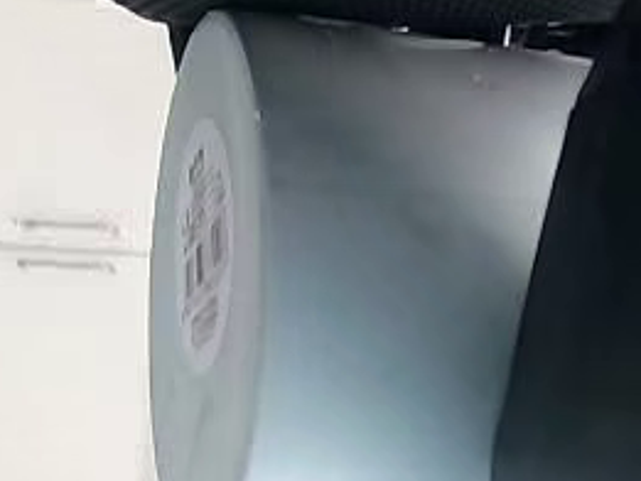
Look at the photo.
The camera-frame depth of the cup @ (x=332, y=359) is 69 millimetres.
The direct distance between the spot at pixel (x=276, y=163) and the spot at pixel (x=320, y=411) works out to 24 millimetres.
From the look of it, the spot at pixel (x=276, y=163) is 71 millimetres from the camera.
